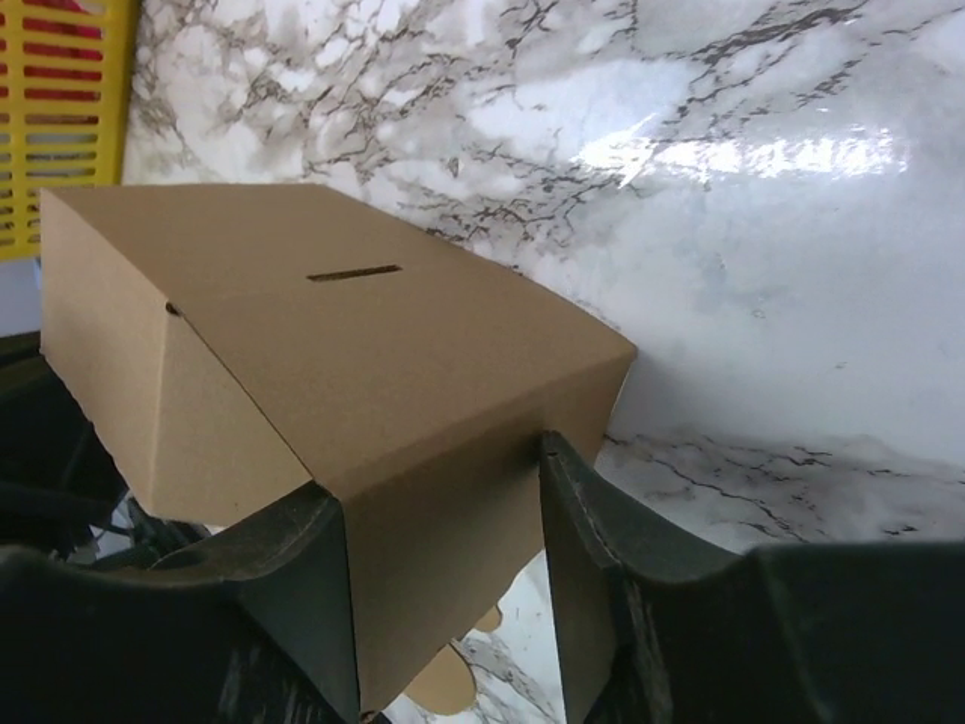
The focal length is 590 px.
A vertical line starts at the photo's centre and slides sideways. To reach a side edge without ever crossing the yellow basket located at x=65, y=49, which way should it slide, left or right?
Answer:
right
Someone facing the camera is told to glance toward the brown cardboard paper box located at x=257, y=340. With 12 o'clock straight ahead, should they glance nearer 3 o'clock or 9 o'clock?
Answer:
3 o'clock
